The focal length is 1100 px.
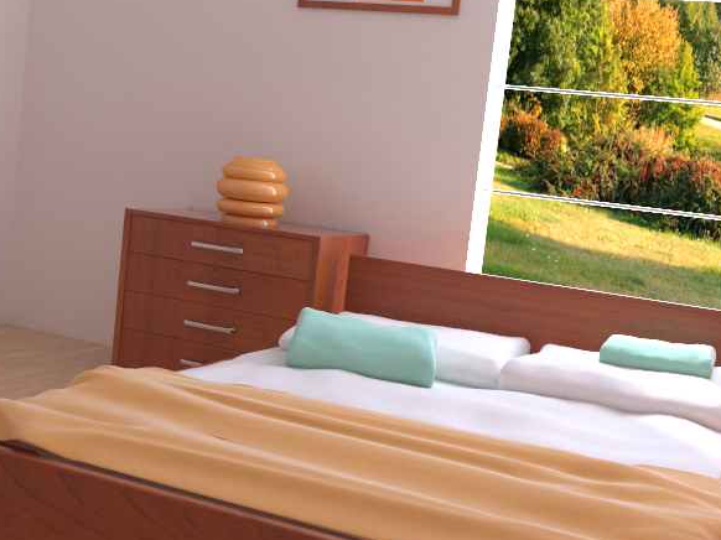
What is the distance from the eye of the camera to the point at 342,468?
2046 millimetres

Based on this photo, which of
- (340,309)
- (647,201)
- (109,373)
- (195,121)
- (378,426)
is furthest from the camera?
(647,201)

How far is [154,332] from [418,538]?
244 cm

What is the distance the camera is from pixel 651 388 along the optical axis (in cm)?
294

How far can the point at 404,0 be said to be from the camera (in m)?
4.00

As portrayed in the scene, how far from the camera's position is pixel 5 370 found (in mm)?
3930

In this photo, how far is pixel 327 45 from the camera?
4.14m

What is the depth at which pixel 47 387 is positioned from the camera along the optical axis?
376 cm

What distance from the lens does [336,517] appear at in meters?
1.81

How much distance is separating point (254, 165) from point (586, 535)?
2399 mm

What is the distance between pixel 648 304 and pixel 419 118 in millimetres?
1100

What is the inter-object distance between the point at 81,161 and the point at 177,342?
1.09m

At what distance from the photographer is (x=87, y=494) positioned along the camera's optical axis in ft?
6.31

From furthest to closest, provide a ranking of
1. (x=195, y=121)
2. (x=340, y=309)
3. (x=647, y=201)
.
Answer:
(x=647, y=201)
(x=195, y=121)
(x=340, y=309)

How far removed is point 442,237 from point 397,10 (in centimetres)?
84

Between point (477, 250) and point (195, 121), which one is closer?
point (477, 250)

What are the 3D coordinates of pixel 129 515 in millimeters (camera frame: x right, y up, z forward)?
(-400, -426, 1891)

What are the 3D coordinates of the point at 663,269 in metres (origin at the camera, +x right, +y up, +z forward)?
(1.57, 0.00, 5.71)

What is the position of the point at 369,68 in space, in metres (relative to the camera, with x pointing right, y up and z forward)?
(0.03, 0.74, 4.07)

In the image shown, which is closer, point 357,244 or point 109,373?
point 109,373

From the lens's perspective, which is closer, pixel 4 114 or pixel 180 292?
pixel 180 292

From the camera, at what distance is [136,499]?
74.1 inches

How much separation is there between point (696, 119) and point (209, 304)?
2946mm
